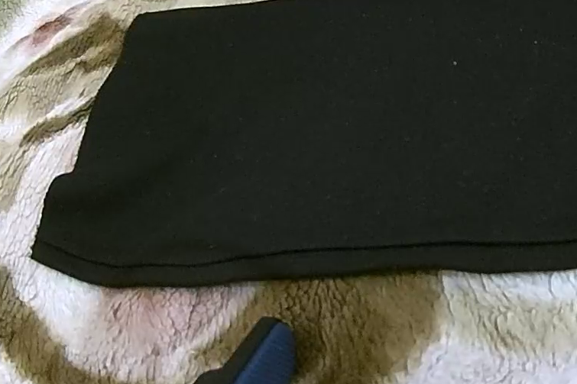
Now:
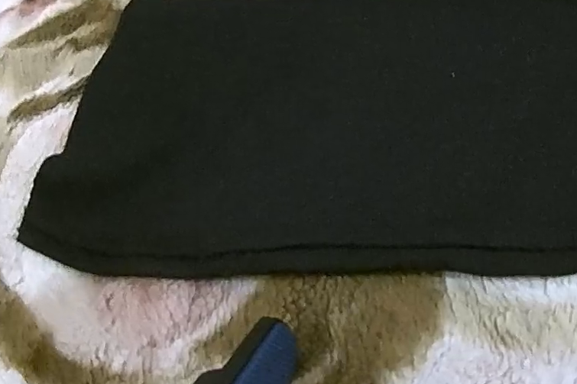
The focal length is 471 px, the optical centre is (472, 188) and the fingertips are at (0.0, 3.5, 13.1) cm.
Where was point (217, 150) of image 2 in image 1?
[217, 157]
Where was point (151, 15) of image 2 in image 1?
[154, 31]
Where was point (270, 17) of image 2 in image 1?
[270, 22]
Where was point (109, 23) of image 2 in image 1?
[116, 42]
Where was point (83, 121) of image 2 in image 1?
[91, 140]
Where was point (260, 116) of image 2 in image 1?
[259, 119]
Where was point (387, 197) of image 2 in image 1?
[383, 194]
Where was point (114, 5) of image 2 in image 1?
[120, 25]
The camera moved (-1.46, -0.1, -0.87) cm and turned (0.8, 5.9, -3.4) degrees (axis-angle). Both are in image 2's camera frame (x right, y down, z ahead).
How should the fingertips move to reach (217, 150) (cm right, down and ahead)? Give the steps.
Match in image 1: (217, 157)
Lens distortion: noticeable, but triangulation still works here
With the camera's turn undone = (217, 157) rotated by (-0.8, -5.9, 3.4) degrees = (153, 144)
Disparity in x = 153 - 217 = -64 px
Pixels from centre = 153 - 472 = -319 px
Depth = (focal length * move right - pixels from centre * move ahead) / disparity = (471 * (-1.46) - (-319) * (-0.87)) / (-64) = (-687.66 - 277.53) / (-64) = -965.19 / (-64) = 15.1 cm
Right of the camera ~ -9.2 cm
Down from the camera ~ -1.3 cm
Offset = (right, down, depth) - fingertips = (-9.2, -1.3, 15.1) - (0.0, 3.5, 13.1) = (-9.2, -4.8, 2.0) cm
Between the fingers? no
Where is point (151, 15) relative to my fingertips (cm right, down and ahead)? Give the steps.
Match in image 1: (154, 31)
Lens distortion: noticeable, but triangulation still works here
With the camera's turn undone = (154, 31) rotated by (-0.8, -5.9, 3.4) degrees = (91, 5)
Disparity in x = 91 - 151 = -60 px
Pixels from centre = 91 - 472 = -381 px
Depth = (focal length * move right - pixels from centre * move ahead) / disparity = (471 * (-1.46) - (-381) * (-0.87)) / (-60) = (-687.66 - 331.47) / (-60) = -1019.13 / (-60) = 17.0 cm
Right of the camera ~ -14.9 cm
Down from the camera ~ -8.0 cm
Offset = (right, down, depth) - fingertips = (-14.9, -8.0, 17.0) - (0.0, 3.5, 13.1) = (-14.9, -11.5, 3.9) cm
Between the fingers? no
